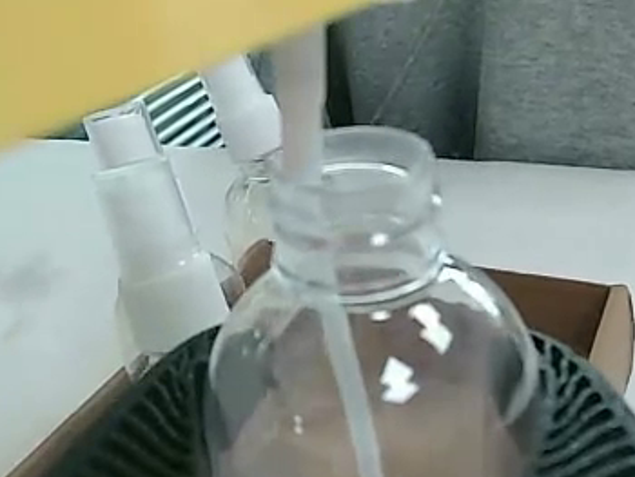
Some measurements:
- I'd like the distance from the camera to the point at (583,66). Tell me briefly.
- Depth: 0.444 m.
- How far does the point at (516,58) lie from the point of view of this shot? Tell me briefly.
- Looks like 0.463 m.
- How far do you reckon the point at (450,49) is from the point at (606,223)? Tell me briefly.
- The distance is about 0.161 m.
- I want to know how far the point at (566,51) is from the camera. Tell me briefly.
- 0.445 m, roughly.
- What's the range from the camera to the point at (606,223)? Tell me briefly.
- It's 0.395 m away.
